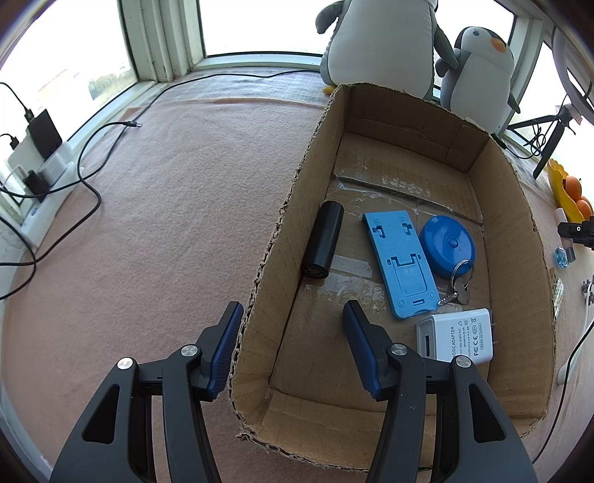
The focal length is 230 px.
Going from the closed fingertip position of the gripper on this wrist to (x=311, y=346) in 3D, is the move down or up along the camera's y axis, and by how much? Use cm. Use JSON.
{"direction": "down", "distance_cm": 1.9}

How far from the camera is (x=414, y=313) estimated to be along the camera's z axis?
0.119m

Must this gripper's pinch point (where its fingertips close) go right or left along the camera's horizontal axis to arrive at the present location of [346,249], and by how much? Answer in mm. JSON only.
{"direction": "right", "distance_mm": 36}

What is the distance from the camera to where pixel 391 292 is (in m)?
0.126

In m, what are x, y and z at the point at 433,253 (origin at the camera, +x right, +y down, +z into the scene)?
(0.096, 0.004, 0.135)

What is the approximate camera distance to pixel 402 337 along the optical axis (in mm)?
119

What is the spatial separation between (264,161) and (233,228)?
7.6 centimetres

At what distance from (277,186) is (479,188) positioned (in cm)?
20.7

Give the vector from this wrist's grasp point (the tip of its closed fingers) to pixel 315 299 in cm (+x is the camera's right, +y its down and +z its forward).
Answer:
(1.4, -0.5, 0.0)

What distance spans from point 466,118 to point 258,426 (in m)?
0.447

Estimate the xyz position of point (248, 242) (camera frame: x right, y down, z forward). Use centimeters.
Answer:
(-3.0, -0.3, 15.5)

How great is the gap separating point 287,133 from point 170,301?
0.630ft

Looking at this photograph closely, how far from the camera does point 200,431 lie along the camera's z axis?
4.4cm

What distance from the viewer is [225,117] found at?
0.239m

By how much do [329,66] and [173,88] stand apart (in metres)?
0.292

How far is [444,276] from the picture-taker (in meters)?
0.134

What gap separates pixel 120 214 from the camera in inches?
6.55

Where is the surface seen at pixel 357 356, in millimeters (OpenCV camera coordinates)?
(29, 48, 90)

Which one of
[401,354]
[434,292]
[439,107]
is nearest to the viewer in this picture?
[401,354]

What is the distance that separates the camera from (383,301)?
0.427 feet

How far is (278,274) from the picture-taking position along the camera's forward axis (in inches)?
3.65

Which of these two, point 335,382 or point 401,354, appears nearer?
point 401,354

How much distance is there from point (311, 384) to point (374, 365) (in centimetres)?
5.1

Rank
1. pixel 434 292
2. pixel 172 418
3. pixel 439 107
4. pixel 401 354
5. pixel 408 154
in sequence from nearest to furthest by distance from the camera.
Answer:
pixel 172 418, pixel 401 354, pixel 434 292, pixel 439 107, pixel 408 154

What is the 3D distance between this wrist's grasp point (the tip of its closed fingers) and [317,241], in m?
0.041

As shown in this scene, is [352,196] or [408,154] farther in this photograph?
[408,154]

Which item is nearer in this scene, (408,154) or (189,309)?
(189,309)
